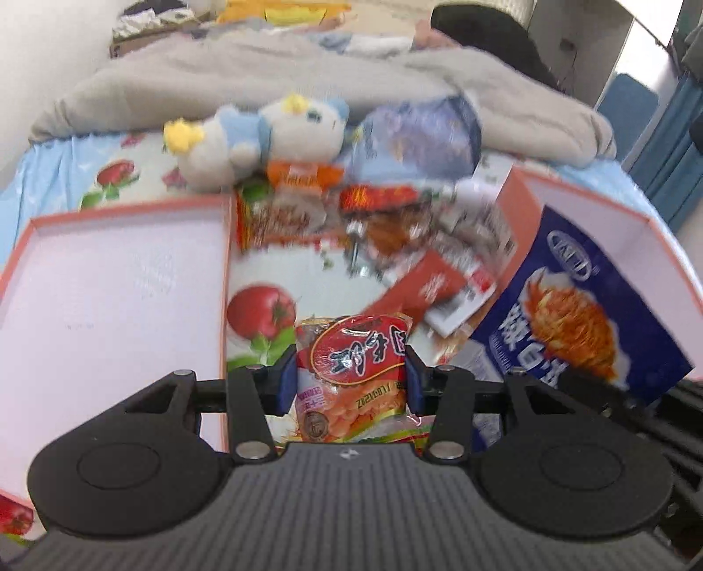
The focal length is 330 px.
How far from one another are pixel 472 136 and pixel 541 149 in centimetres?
32.3

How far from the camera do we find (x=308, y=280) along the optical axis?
0.348 m

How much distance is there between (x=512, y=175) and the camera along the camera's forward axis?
36.6cm

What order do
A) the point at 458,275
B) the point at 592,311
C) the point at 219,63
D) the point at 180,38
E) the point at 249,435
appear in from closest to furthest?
1. the point at 249,435
2. the point at 592,311
3. the point at 458,275
4. the point at 219,63
5. the point at 180,38

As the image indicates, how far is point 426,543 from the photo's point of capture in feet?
0.118

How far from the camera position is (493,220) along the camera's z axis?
0.414m

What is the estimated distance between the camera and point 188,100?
0.454 m

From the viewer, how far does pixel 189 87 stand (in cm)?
45.4

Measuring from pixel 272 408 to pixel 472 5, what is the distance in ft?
4.706

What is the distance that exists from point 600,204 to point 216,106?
0.637 metres

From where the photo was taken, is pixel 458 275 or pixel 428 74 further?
pixel 428 74

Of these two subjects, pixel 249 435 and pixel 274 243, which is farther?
pixel 274 243

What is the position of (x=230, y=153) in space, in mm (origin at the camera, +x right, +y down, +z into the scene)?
(-143, -145, 355)

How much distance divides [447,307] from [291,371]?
0.794 feet

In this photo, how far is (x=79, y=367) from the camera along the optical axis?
0.230 metres

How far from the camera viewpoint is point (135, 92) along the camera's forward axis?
1.411 ft

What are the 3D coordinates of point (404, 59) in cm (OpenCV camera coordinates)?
(14.6, -60.1, 76.2)

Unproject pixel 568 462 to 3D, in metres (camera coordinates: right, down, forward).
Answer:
(0.044, 0.038, 0.047)

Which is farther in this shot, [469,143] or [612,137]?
[612,137]

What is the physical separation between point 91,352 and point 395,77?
730 millimetres

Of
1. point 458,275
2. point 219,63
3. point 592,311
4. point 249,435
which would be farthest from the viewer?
point 219,63

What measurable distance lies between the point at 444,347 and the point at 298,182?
0.247 meters

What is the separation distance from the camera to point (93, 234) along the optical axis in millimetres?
327
